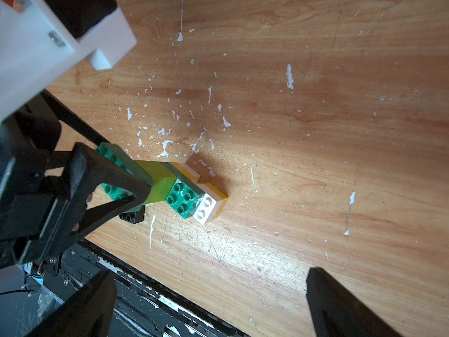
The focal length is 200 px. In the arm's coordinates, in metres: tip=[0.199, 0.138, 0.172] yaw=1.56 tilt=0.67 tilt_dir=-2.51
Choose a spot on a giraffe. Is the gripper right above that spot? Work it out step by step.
Giraffe: at (181, 191)
Spot straight below the gripper: (270, 218)
Gap right in the picture ≈ -0.086 m
Gap up in the picture ≈ 0.030 m
Picture right, in the arm's axes = (cos(yaw), sin(yaw)) = (cos(1.56), sin(1.56)) = (0.011, 1.000)
Picture up, in the arm's axes = (-sin(yaw), cos(yaw)) = (-1.000, 0.011)
Move = gap right × picture right + gap up × picture up = -0.086 × (0.011, 1.000) + 0.030 × (-1.000, 0.011) = (-0.031, -0.086) m
New position = tip + move = (0.199, 0.138) + (-0.031, -0.086) = (0.168, 0.052) m
Distance to move = √((-0.031)² + (-0.086)²) = 0.091 m
Lined up (within 0.02 m)? 0.091 ≥ 0.02, so no
